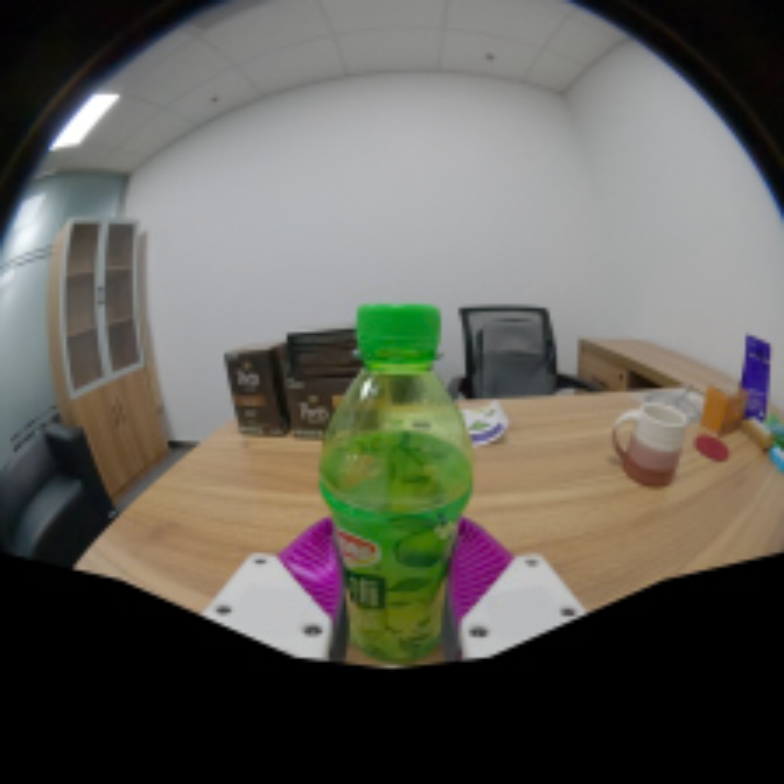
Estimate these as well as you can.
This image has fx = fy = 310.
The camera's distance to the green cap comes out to 8.6 centimeters.
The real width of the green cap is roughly 2.4 centimeters.
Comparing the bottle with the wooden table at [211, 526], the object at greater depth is the wooden table.
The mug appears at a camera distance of 24.2 centimeters.
